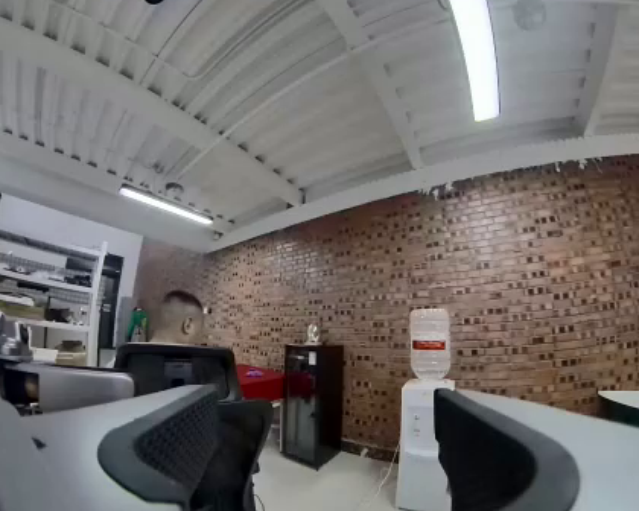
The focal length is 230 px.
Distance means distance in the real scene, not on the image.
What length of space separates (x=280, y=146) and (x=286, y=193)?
2.069 ft

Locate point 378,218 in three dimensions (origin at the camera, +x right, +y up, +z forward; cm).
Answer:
(57.6, 37.2, 221.2)

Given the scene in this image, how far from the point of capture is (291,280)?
2636 millimetres

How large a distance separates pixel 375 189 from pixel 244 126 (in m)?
1.406

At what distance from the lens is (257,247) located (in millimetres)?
3141

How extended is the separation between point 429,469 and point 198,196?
3718mm

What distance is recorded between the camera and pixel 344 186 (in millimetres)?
2604

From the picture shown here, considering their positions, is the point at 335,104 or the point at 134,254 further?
the point at 134,254

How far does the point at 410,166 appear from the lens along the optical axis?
2.199 m

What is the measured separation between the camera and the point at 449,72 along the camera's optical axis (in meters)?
1.306

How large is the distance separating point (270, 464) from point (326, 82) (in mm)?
3078

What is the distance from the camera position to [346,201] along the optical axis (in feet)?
8.148

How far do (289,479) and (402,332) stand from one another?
4.947 feet

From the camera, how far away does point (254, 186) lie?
282.1 centimetres

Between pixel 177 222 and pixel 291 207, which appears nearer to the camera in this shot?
pixel 291 207

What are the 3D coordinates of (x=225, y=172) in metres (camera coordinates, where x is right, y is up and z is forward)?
(-1.094, 0.980, 2.532)

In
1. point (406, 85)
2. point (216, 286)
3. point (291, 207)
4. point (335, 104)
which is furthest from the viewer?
point (216, 286)

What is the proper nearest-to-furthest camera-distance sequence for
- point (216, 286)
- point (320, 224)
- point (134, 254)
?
point (320, 224), point (216, 286), point (134, 254)

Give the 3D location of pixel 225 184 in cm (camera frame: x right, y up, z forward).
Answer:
(-117.8, 90.1, 274.7)

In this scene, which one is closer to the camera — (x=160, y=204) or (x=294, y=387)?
(x=294, y=387)

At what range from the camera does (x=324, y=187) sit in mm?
2762

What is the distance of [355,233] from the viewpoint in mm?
2317

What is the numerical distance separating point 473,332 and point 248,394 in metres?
1.816
